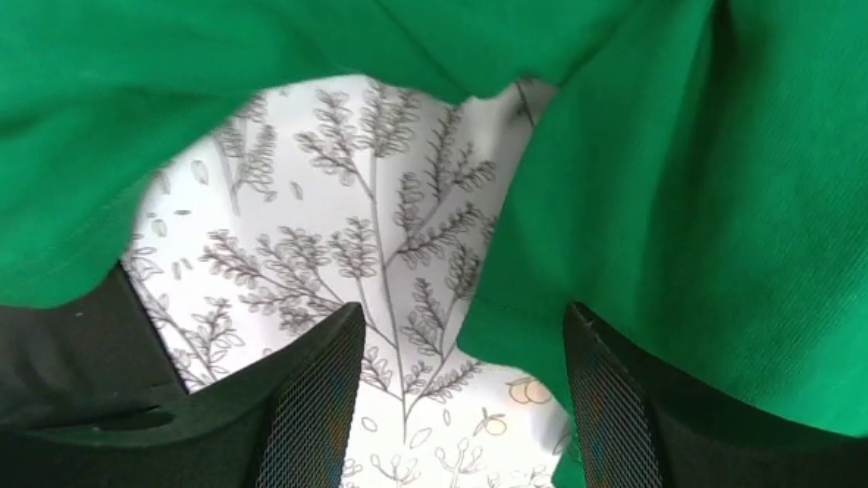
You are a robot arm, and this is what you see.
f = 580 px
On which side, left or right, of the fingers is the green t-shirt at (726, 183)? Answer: Right
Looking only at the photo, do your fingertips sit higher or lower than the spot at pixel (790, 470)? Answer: Higher
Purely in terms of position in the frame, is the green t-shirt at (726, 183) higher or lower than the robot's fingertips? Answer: Higher
